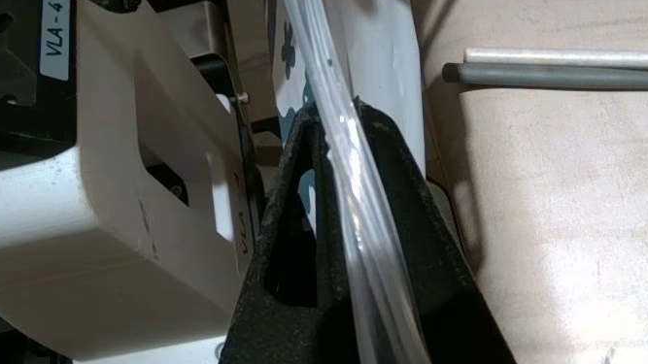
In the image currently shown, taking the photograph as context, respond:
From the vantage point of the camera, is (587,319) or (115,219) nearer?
(115,219)

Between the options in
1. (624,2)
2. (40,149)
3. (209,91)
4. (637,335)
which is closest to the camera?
(40,149)

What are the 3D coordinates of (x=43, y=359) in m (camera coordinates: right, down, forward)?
(-0.193, 0.121, 0.428)

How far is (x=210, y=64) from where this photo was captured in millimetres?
471

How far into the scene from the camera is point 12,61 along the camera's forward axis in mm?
204

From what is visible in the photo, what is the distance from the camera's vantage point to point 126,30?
0.271m

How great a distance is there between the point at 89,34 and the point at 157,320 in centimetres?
17.1

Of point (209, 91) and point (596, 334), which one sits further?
point (209, 91)

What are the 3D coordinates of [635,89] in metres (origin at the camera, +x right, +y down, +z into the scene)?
(0.148, -0.045, 0.306)

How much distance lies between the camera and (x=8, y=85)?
20.3 cm

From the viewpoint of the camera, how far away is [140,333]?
0.359 meters

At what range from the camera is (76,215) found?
20.9 centimetres

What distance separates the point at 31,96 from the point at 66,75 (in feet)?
0.053

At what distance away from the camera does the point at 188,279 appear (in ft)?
0.972

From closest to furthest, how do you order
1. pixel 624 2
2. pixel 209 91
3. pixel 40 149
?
pixel 40 149 < pixel 624 2 < pixel 209 91

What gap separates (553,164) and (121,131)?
19.7 cm

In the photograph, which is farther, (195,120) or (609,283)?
(195,120)

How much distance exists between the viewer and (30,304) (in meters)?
0.278

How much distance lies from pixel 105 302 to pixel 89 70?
12.0 cm

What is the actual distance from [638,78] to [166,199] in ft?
0.746

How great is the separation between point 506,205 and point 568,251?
0.034 meters

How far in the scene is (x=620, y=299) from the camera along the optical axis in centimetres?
28.0

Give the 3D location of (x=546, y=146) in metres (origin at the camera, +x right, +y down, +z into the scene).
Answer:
(0.105, -0.018, 0.307)
